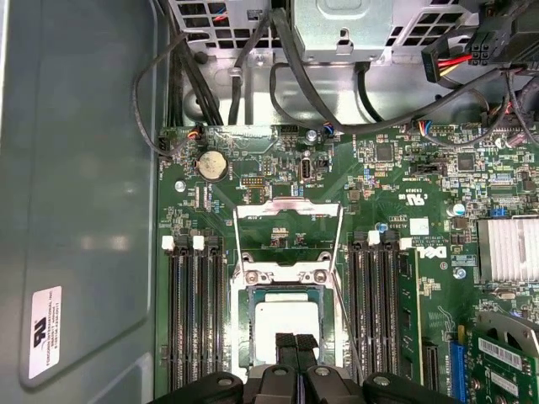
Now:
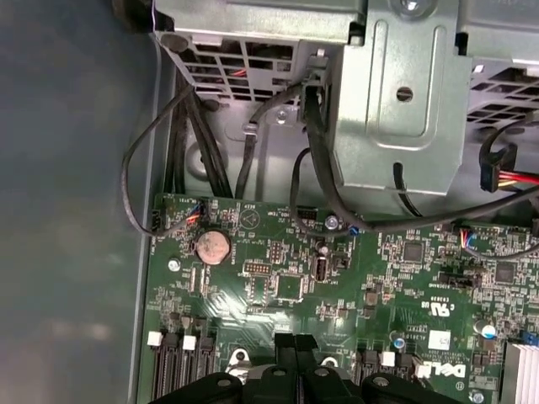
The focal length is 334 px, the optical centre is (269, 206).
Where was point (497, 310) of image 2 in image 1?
[464, 194]
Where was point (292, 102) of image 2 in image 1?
[267, 42]
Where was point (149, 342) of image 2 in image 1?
[163, 247]
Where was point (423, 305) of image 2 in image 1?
[400, 197]
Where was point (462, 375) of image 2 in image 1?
[444, 256]
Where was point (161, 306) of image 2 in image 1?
[171, 224]
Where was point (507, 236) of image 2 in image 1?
[462, 131]
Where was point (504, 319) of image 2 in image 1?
[472, 202]
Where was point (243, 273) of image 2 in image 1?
[241, 186]
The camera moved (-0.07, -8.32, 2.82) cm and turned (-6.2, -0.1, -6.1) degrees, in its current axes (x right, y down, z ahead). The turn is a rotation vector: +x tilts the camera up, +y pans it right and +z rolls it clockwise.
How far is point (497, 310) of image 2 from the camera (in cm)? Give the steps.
Match in image 1: (464, 194)
Lens distortion: small
Corrected for the turn = (464, 194) rotated by (6.2, 0.1, 6.1) degrees = (468, 179)
Shift in y = 179 - 310 = -131 px
Pixels from centre = 179 - 206 = -27 px
Depth = (focal length * move down - pixels from centre * move ahead) / shift = (334 * (-8.32) - (-27) * 2.82) / (-131) = (-2778.88 - (-76.14)) / (-131) = -2702.74 / (-131) = 20.6 cm
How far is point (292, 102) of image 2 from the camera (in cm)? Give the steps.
Match in image 1: (267, 42)
Lens distortion: small
Corrected for the turn = (267, 42) rotated by (6.2, 0.1, 6.1) degrees = (288, -5)
Shift in y = -5 - 102 = -107 px
Pixels from centre = -5 - 206 = -211 px
Depth = (focal length * move down - pixels from centre * move ahead) / shift = (334 * (-8.32) - (-211) * 2.82) / (-107) = (-2778.88 - (-595.02)) / (-107) = -2183.86 / (-107) = 20.4 cm
